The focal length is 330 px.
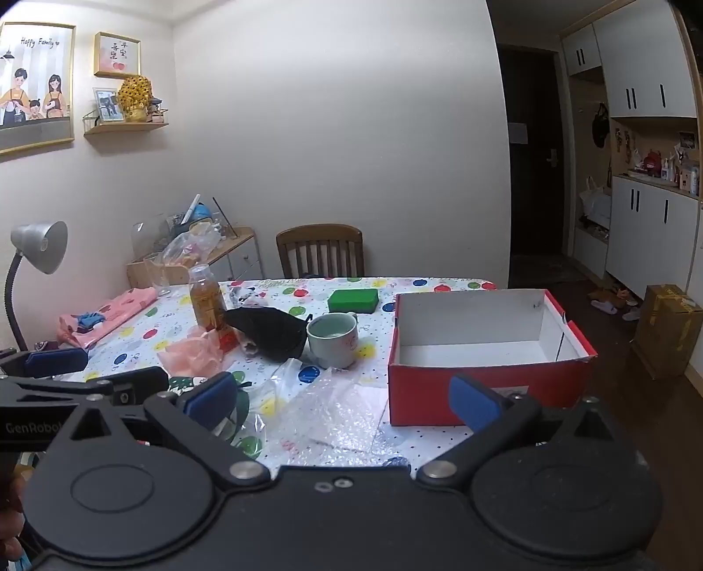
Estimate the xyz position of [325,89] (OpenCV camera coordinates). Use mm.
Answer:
(-86, -931, 1231)

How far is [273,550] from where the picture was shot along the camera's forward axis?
3.9cm

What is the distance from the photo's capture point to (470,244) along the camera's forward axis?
1.42m

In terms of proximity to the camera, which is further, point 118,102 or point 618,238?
point 618,238

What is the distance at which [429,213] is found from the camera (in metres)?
1.40

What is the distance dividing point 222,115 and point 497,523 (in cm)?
171.4

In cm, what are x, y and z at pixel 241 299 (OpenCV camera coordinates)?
(-25.8, -0.2, 79.4)

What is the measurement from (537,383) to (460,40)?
1440mm

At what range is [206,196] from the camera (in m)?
1.52

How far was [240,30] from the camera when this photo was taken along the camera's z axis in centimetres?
112.8

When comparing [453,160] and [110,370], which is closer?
[110,370]

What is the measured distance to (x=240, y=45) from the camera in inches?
45.86

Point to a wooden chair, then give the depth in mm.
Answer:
(320, 250), 1544 mm

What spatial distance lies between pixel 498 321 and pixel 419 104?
1107 millimetres

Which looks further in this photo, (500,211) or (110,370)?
(500,211)

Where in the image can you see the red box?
(444,390)

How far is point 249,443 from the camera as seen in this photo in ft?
1.33

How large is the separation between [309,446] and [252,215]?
1354 mm

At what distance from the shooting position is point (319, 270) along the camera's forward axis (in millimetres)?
1583
